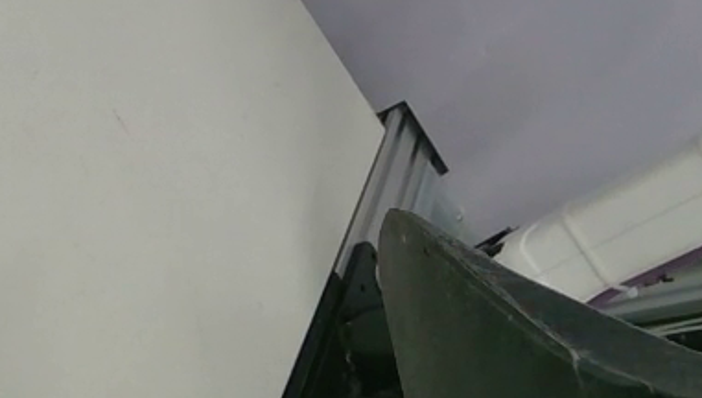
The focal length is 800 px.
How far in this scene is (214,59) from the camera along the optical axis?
60.2 centimetres

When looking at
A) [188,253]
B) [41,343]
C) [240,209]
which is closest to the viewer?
[41,343]

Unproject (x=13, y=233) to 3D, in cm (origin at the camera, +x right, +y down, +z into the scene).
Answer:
(-17.7, 1.9, 39.8)

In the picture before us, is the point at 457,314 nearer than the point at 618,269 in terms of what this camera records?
Yes

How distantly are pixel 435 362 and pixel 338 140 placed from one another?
61.6 centimetres

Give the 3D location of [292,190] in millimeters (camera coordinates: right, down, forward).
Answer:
(-49, -7, 642)

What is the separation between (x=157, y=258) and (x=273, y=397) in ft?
0.424

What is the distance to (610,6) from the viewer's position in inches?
29.85

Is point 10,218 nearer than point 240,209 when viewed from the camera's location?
Yes

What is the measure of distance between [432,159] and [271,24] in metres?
0.270

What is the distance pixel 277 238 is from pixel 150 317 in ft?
0.506

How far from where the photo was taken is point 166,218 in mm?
505

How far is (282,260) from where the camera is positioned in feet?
1.971

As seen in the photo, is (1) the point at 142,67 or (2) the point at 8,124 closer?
(2) the point at 8,124

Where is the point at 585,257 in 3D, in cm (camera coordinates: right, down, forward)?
(14.3, 3.5, 54.8)

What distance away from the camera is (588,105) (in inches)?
32.30

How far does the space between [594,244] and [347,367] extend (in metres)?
0.200

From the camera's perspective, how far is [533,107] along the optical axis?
83.2 centimetres

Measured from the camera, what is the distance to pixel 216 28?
615 mm

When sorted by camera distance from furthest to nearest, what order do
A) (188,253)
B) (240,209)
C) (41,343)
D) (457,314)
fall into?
(240,209) → (188,253) → (41,343) → (457,314)

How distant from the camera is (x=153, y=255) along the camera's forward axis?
0.485 m

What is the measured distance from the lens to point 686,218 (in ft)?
1.701

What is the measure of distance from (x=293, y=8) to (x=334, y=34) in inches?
3.88
